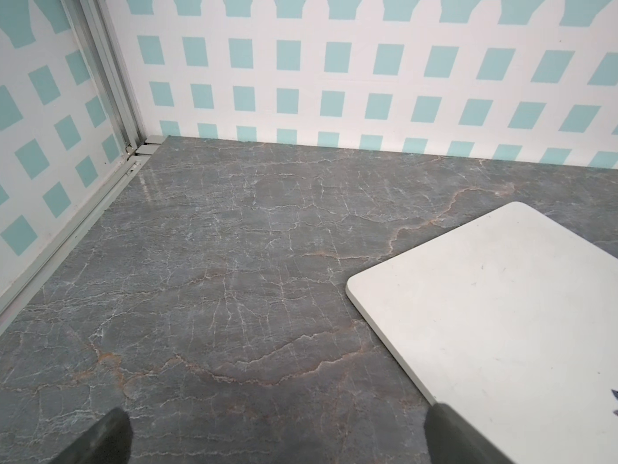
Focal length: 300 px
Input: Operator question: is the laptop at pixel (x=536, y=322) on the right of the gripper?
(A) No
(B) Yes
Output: B
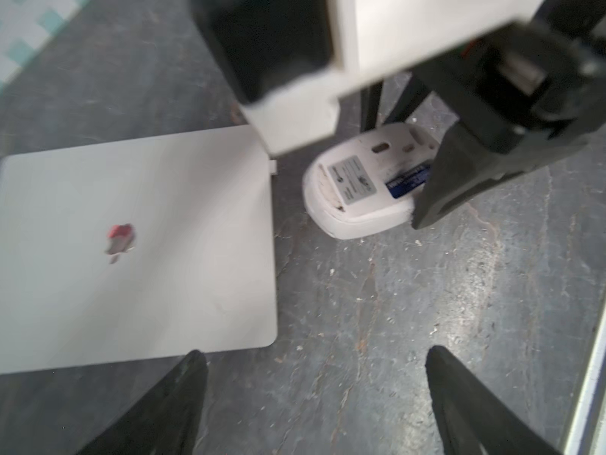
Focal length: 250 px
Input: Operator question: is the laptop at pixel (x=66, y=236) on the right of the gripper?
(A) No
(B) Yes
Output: A
